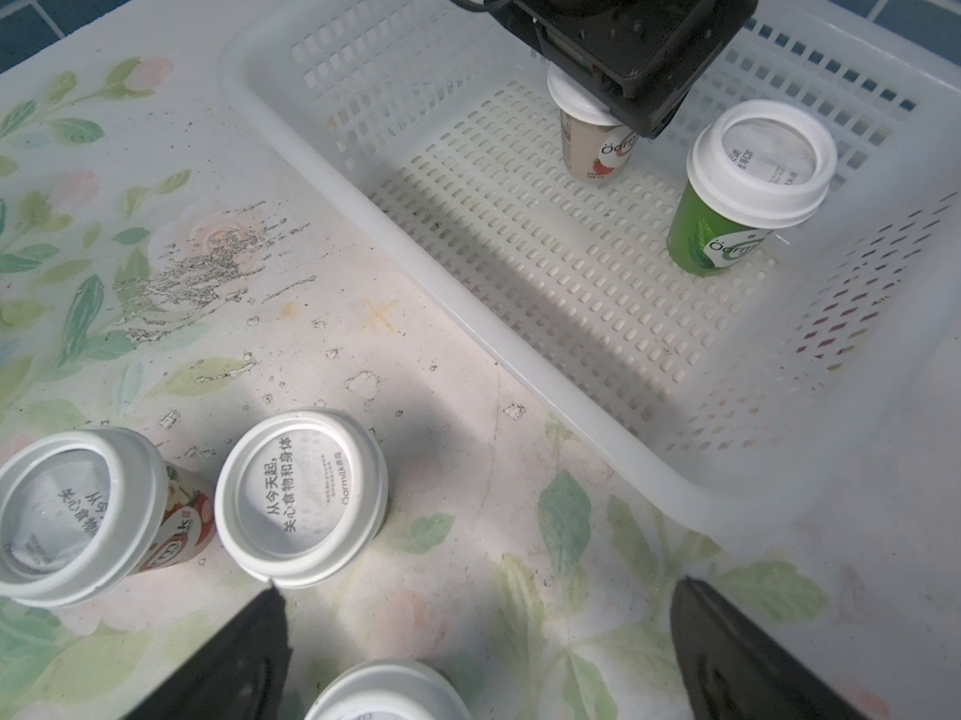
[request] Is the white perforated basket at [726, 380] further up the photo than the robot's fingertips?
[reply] yes
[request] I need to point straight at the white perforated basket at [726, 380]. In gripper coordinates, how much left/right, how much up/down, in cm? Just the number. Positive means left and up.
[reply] (-14.9, -3.0)
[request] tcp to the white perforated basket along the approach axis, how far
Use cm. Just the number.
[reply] 15.4
